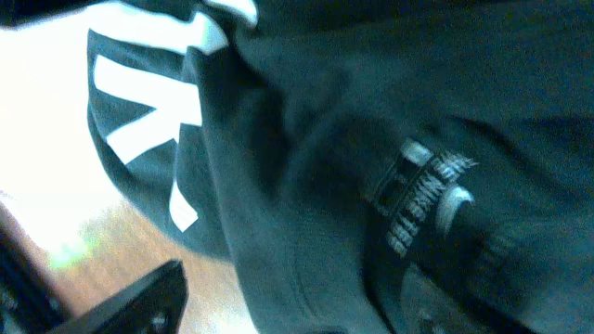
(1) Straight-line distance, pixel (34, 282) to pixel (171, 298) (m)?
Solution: 0.276 meters
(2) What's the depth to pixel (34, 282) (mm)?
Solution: 266 millimeters
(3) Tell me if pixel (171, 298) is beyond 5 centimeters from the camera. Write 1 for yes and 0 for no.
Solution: 1
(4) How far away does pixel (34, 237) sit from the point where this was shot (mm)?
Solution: 252 millimeters
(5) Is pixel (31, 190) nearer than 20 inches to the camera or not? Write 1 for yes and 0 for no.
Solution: 1
